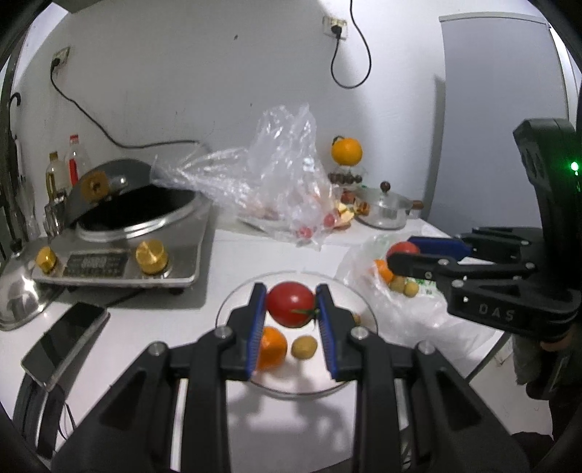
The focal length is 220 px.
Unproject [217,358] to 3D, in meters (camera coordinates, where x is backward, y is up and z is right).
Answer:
(-0.063, -0.041, -0.024)

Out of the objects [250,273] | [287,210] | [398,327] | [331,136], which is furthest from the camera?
[331,136]

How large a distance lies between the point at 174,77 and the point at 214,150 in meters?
0.274

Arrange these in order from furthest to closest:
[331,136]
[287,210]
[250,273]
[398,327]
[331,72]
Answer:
[331,136] → [331,72] → [287,210] → [250,273] → [398,327]

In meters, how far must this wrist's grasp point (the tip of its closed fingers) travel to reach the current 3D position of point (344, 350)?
0.063

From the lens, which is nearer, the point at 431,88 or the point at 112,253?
the point at 112,253

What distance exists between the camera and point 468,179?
531mm

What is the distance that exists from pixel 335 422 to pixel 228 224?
44.9 centimetres

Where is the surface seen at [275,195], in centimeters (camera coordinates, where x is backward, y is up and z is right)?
(-42.0, 7.5, -2.7)

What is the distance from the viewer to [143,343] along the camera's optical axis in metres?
0.201

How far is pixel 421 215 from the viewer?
991 millimetres

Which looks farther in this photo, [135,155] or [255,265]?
[135,155]

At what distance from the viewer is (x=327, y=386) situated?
170 millimetres

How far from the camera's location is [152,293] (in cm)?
28.0

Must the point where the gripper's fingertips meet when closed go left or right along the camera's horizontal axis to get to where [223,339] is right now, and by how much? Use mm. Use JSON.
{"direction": "left", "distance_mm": 24}

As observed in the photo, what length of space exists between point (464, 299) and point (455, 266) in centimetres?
2.6

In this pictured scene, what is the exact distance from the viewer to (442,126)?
80.9 centimetres

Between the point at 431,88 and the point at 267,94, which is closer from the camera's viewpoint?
the point at 267,94

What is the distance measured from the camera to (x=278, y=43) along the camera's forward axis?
0.502m

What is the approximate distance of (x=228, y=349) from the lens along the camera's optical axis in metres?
0.072

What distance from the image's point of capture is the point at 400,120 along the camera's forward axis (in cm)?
73.7

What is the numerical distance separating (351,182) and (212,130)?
453 millimetres

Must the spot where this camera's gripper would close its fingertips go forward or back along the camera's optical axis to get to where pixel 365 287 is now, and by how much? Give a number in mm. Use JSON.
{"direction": "forward", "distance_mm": 141}

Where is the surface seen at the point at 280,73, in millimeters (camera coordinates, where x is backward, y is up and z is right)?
(-555, 498, -28)

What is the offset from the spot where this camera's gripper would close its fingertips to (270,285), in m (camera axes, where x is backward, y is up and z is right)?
(-0.156, -0.031, -0.025)

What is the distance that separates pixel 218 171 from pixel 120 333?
382mm

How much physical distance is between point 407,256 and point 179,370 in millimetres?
149
